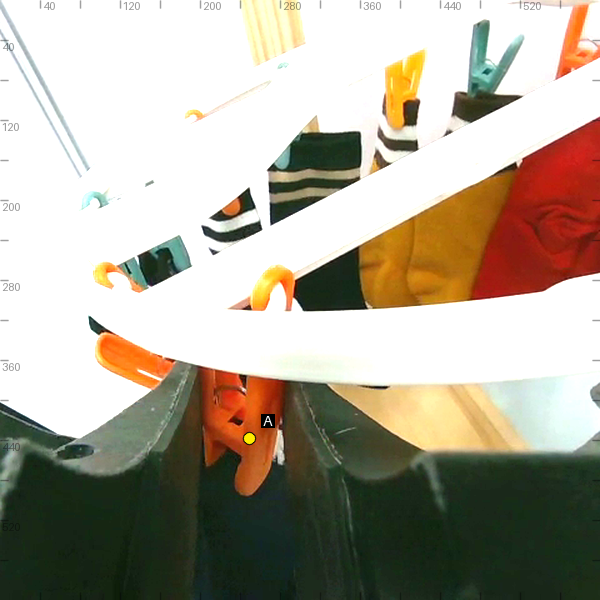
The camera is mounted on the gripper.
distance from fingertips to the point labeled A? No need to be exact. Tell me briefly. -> approx 1 in
